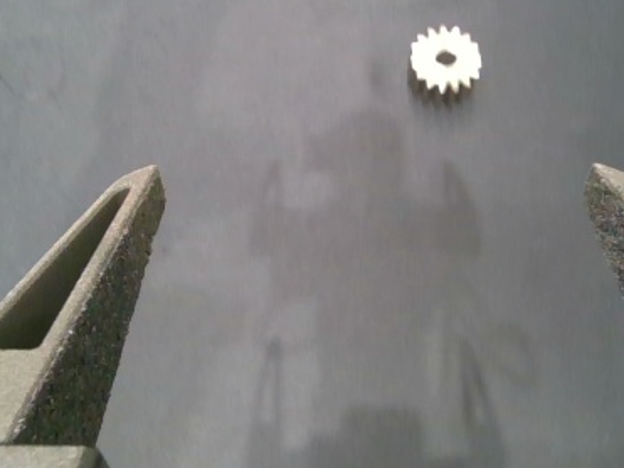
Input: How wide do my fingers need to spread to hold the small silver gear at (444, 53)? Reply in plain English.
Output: To grasp the small silver gear at (444, 53), the gripper must open about 4.1 cm.
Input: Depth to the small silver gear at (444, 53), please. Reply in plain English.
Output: Relative to the camera, the small silver gear at (444, 53) sits at a depth of 33.1 cm.
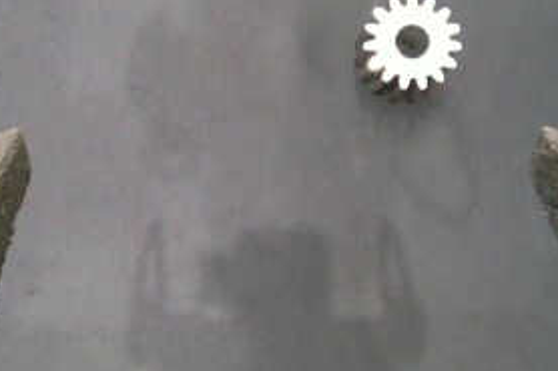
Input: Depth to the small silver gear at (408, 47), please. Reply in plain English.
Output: Relative to the camera, the small silver gear at (408, 47) sits at a depth of 29.0 cm.
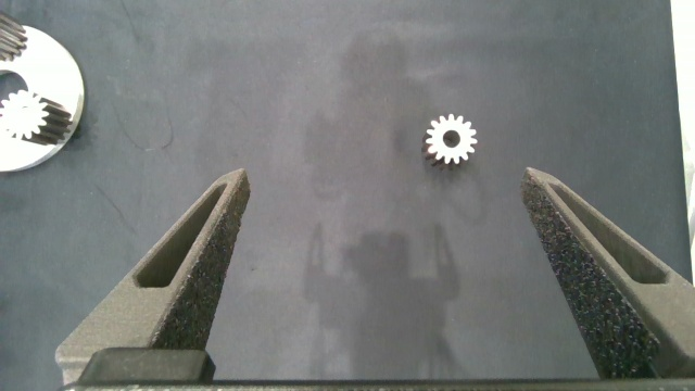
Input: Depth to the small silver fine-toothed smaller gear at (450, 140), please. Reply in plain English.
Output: Relative to the camera, the small silver fine-toothed smaller gear at (450, 140) sits at a depth of 30.2 cm.
